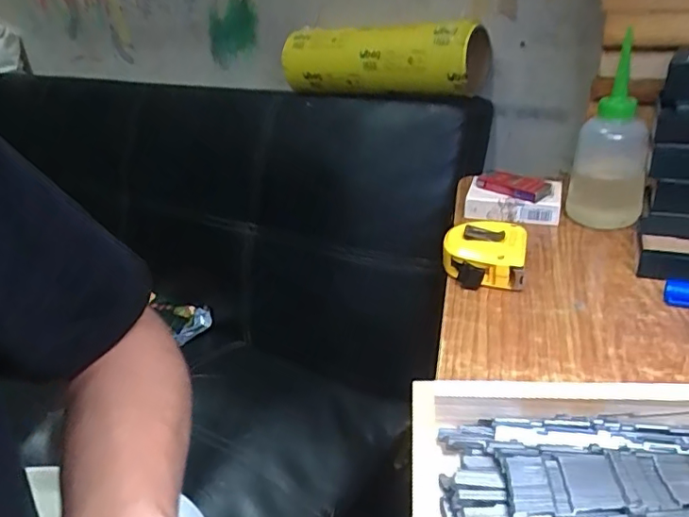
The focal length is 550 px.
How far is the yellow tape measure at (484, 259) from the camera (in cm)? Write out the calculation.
Edges: (442, 255), (526, 255)
Physical span ≈ 7.0 cm
Span in pixels = 526 − 442 = 84 px
Distance = focal length × physical span / span in pixels = 550 × 7.0 / 84 = 45.8 cm
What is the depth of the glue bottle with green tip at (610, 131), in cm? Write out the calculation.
Edges: (631, 26), (596, 228)
Physical span ≈ 18.2 cm
Span in pixels = √((631 − 596)² + (228 − 26)²) = 205 px
Distance = focal length × physical span / span in pixels = 550 × 18.2 / 205 = 48.8 cm
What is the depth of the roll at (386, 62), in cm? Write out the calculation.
Edges: (280, 57), (492, 57)
Physical span ≈ 31.9 cm
Span in pixels = 492 − 280 = 212 px
Distance = focal length × physical span / span in pixels = 550 × 31.9 / 212 = 82.8 cm
